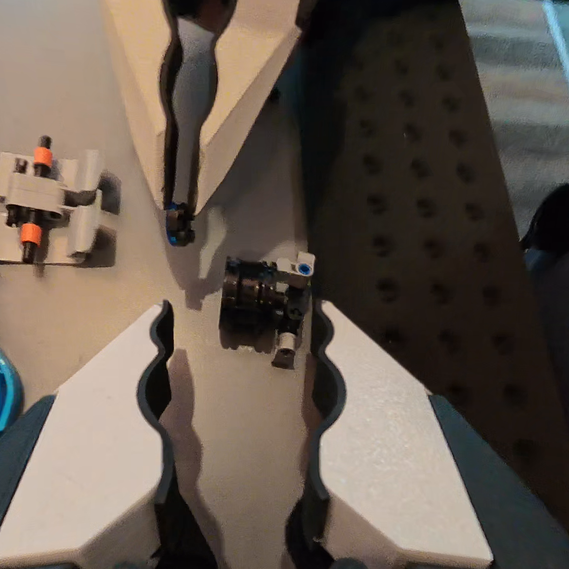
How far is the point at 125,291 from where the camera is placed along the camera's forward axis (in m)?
0.179

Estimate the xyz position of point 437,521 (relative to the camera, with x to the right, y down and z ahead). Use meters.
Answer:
(0.024, 0.038, 0.063)

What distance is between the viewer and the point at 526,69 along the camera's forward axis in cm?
210.3

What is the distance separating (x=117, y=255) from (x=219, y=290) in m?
0.049

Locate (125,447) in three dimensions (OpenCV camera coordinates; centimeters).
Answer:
(-3.1, 3.1, 7.2)

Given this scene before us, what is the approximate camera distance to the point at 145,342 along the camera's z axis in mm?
105

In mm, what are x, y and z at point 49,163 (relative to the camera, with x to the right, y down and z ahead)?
(-109, -53, 189)

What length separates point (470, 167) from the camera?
8.69 inches

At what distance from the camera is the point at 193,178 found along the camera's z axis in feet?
0.477

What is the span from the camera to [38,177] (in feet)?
0.592

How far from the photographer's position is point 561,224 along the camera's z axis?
209mm

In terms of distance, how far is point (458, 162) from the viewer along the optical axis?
22.0cm

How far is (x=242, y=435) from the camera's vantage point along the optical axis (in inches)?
6.36
